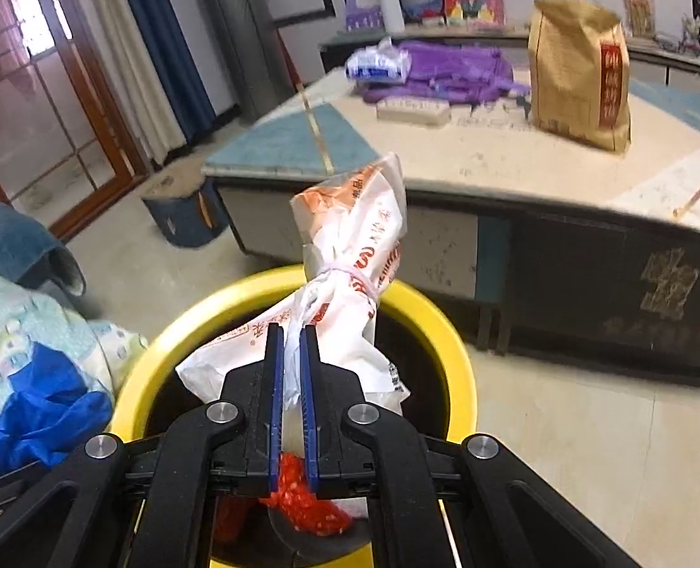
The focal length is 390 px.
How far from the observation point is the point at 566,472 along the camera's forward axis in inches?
22.58

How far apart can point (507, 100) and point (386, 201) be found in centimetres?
73.6

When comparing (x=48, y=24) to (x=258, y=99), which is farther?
(x=258, y=99)

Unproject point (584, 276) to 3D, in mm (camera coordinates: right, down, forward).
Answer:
(376, -1, 534)

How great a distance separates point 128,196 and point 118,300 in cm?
93.2

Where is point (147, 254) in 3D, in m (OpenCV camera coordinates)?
(-0.795, -0.104, 1.375)

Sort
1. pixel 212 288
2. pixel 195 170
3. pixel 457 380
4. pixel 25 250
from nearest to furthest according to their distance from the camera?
pixel 457 380 < pixel 25 250 < pixel 212 288 < pixel 195 170

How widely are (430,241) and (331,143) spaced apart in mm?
286

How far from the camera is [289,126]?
866mm

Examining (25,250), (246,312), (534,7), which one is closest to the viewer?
(246,312)

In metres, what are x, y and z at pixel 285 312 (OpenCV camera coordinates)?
(-0.024, 0.011, 0.142)

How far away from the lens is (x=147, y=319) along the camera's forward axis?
110.2 cm

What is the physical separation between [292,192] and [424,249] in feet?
0.895

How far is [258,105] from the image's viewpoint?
2.129m

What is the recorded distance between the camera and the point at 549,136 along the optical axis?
0.599m

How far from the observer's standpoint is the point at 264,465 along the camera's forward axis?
0.068 meters

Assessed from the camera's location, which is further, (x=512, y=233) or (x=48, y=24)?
(x=48, y=24)

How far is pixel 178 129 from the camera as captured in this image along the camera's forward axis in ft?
6.129

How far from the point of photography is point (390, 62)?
2.660 feet

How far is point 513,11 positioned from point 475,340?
1627 mm

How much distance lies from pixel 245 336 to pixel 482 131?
2.191 ft

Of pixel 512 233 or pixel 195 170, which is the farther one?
pixel 195 170

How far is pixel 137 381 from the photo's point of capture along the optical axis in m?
0.283
